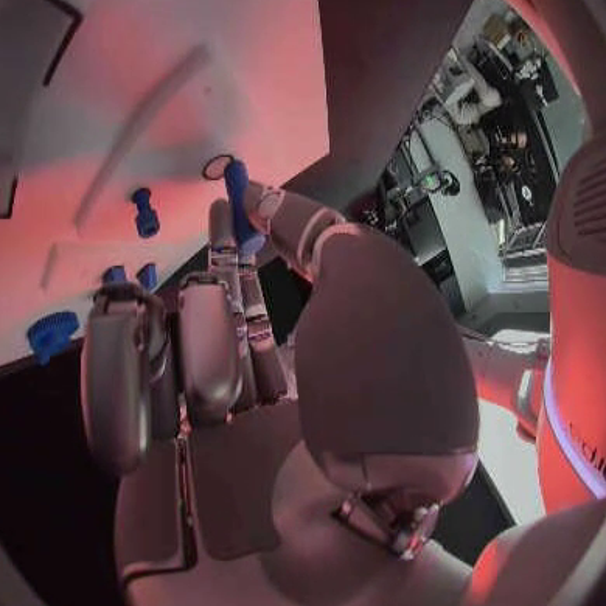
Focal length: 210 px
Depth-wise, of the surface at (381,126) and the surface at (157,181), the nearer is the surface at (157,181).
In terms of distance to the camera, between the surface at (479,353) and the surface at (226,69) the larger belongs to the surface at (479,353).
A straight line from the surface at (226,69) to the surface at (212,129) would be three centimetres long.
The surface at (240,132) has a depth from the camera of eleven centimetres.
